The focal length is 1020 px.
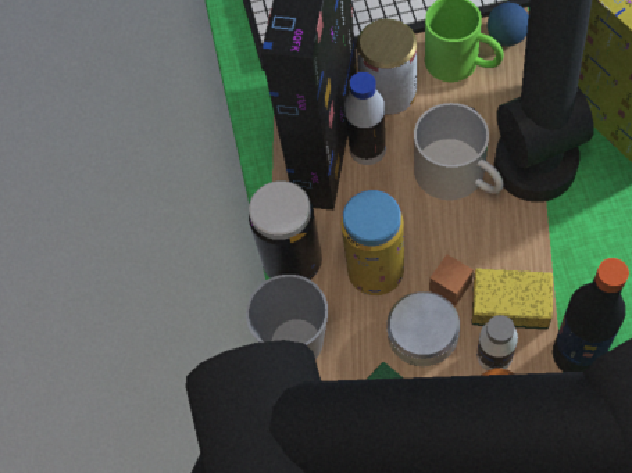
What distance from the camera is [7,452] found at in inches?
71.42

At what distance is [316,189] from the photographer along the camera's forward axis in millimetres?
1251

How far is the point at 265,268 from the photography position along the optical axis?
1233mm

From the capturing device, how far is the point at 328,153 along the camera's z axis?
119.2 cm

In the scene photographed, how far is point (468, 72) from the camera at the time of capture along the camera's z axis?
1.36 metres

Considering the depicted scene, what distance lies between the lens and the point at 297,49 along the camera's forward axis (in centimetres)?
101.8

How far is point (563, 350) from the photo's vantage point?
44.47 inches

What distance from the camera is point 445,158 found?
130.9cm
